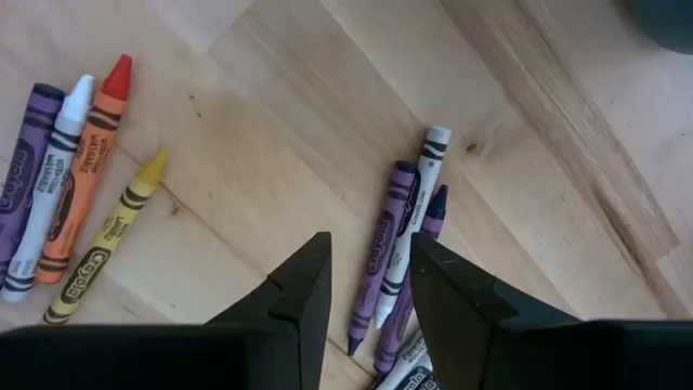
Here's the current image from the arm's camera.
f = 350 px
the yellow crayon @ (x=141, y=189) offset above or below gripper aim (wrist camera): up 0.5 in
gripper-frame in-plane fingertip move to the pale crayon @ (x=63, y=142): left 4.2 in / up 1.2 in
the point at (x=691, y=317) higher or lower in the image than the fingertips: lower
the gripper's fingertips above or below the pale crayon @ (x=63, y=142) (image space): below
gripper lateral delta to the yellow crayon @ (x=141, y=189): left 3.4 in
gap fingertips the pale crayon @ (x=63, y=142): 4.5 in
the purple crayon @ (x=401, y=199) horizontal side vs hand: right
